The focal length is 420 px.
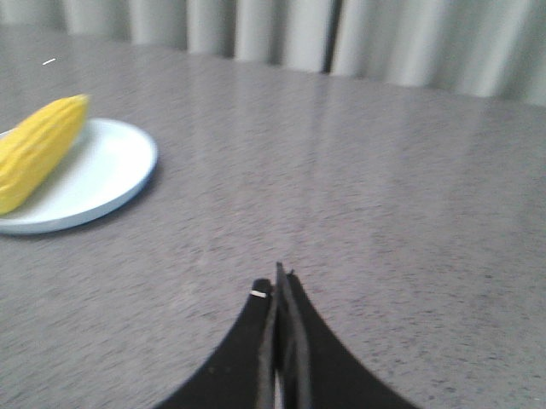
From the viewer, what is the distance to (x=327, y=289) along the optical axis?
33.1 centimetres

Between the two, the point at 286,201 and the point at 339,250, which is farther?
the point at 286,201

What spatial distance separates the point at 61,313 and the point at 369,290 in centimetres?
22.8

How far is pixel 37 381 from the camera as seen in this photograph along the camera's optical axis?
10.20 inches

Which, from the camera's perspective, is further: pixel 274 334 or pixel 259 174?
pixel 259 174

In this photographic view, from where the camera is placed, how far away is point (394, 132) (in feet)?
1.817

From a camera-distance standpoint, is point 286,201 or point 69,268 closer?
point 69,268

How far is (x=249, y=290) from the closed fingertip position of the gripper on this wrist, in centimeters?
21.4

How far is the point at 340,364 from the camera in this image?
0.072 metres

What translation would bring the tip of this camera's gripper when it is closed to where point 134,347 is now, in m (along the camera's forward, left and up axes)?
(0.165, 0.093, -0.070)

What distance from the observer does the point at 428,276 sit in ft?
1.145

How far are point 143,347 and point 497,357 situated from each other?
0.791 feet

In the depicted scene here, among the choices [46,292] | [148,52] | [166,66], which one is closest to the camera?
[46,292]

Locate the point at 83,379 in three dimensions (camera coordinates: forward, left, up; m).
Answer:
(0.262, 0.115, -0.114)

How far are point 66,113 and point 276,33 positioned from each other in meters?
0.413

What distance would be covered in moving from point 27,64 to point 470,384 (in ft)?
2.356

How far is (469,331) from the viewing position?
307 millimetres

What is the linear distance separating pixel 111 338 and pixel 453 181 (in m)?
0.376

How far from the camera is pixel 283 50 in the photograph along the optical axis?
736 mm

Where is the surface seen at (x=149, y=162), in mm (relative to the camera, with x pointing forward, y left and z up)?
(430, 123, 33)

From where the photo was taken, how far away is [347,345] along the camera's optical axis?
0.956 feet

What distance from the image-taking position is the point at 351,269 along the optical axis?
13.75 inches

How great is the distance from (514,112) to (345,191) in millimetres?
358

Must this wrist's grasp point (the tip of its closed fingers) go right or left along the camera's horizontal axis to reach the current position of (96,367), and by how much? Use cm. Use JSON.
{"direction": "left", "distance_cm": 11.3}

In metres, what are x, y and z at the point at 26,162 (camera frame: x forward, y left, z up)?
(0.378, 0.217, 0.029)

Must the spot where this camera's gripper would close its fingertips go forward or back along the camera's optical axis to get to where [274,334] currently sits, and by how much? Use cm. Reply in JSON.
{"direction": "back", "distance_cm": 3.0}

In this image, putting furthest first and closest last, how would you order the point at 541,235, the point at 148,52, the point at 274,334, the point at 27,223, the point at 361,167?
the point at 148,52 → the point at 361,167 → the point at 541,235 → the point at 27,223 → the point at 274,334
